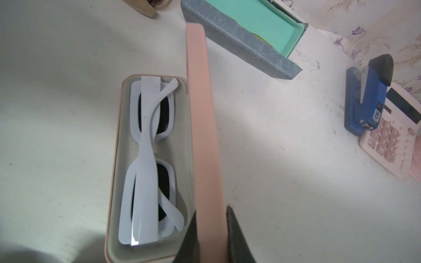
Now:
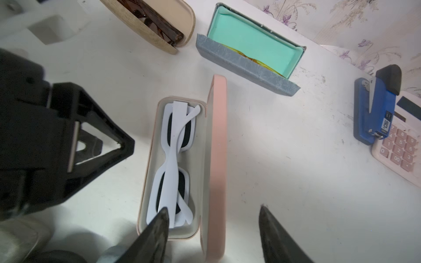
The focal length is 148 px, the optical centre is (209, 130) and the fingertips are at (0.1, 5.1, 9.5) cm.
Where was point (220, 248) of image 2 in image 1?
out of view
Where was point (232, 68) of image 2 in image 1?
[226, 40]
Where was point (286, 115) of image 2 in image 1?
[280, 102]
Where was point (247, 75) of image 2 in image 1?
[242, 50]
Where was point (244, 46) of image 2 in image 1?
[239, 15]
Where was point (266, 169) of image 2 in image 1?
[259, 162]
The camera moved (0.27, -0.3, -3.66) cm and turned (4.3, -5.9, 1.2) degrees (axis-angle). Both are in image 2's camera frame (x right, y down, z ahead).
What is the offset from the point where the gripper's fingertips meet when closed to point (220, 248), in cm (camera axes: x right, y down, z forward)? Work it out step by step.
In image 1: out of view, so can't triangulate
Depth by eye ≈ 10.6 cm
Right of the camera ≈ 0.7 cm
Down from the camera ≈ 7.9 cm
Offset = (right, down, depth) - fingertips = (0.7, 7.9, 10.6) - (0.1, 5.1, 9.5) = (0.6, 2.8, 1.1) cm
Between the fingers? no
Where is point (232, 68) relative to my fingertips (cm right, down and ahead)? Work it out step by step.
In image 1: (226, 40)
Lens distortion: small
Corrected for the turn = (226, 40) rotated by (-4.3, 5.9, -1.2) degrees = (239, 53)
Parallax in y = 53 - 68 = -15 px
Pixels from centre = 53 - 130 = -77 px
Depth = (focal length * move down - pixels from centre * move ahead) / parallax = (148 * (-0.3) - (-77) * (-3.66)) / (-15) = (-44.4 - 281.82) / (-15) = -326.22 / (-15) = 21.7 cm
Right of the camera ≈ 3.3 cm
Down from the camera ≈ -8.6 cm
Offset = (right, down, depth) - fingertips = (3.3, -8.6, 21.7) - (0.1, 5.1, 9.5) = (3.2, -13.7, 12.2) cm
Between the fingers? no
